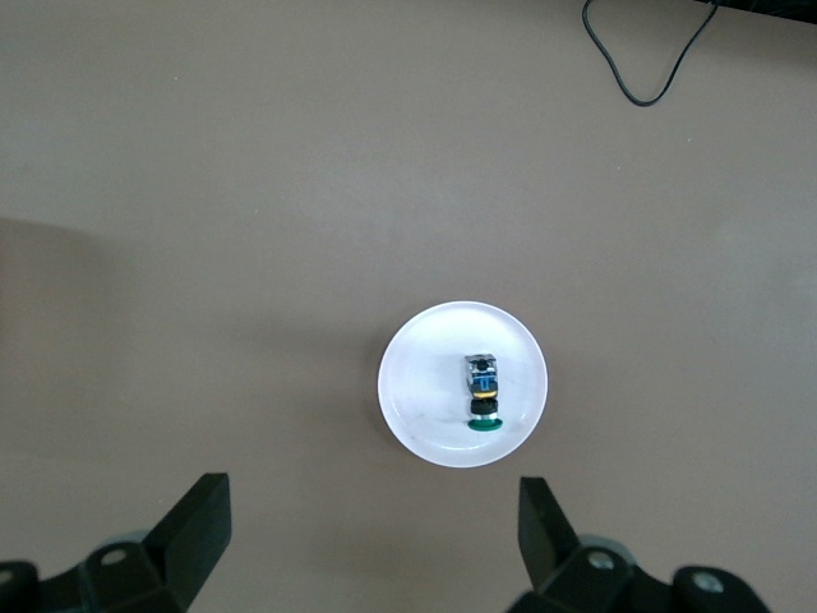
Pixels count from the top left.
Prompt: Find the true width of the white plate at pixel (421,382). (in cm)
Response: 18.5 cm

